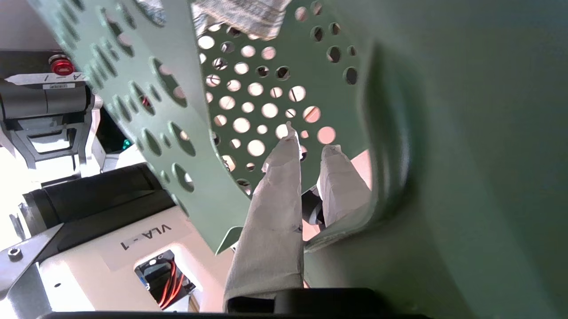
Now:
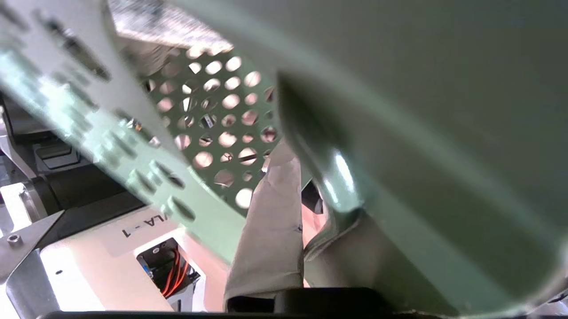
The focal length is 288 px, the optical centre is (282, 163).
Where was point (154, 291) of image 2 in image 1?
[150, 302]
